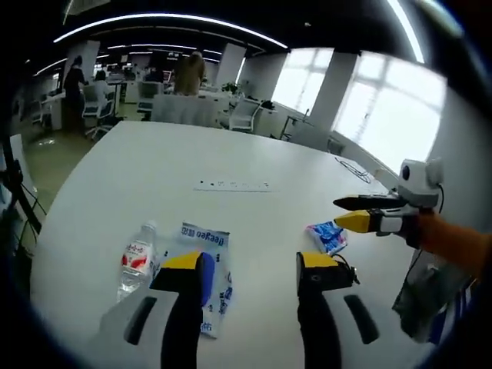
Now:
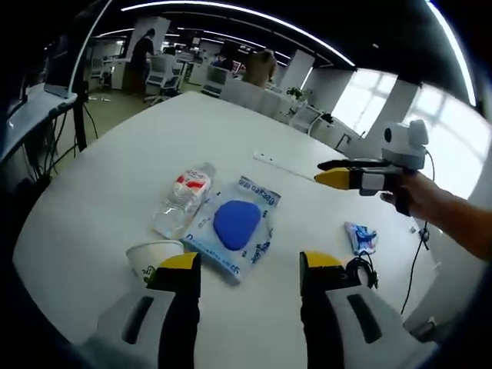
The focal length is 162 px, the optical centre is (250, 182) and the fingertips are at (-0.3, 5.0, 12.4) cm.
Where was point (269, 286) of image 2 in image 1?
[244, 328]
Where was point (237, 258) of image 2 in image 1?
[205, 315]
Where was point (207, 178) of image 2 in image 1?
[147, 249]
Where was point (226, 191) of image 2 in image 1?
[172, 248]
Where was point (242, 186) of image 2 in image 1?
[187, 235]
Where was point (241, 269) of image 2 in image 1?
[213, 324]
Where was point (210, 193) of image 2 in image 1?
[157, 258]
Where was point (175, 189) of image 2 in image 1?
[123, 273]
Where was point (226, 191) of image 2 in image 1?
[172, 247]
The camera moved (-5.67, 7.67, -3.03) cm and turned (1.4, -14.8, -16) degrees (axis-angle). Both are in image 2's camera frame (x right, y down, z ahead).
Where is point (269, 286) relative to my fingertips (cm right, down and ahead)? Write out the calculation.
Same point in image 1: (244, 328)
Lens distortion: too large to triangulate
Estimated depth ~ 21.4 cm
Right of the camera ~ 2.9 cm
Down from the camera ~ 16.2 cm
Offset = (right, down, depth) - fingertips = (2.9, 16.2, 21.4) - (-0.3, 5.0, 12.4) = (3.2, 11.2, 9.0) cm
Between the fingers? no
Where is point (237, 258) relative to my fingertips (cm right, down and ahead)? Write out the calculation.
Same point in image 1: (205, 315)
Lens distortion: too large to triangulate
Estimated depth ~ 22.7 cm
Right of the camera ~ -2.1 cm
Down from the camera ~ 11.6 cm
Offset = (right, down, depth) - fingertips = (-2.1, 11.6, 22.7) - (-0.3, 5.0, 12.4) = (-1.8, 6.6, 10.3) cm
Between the fingers? no
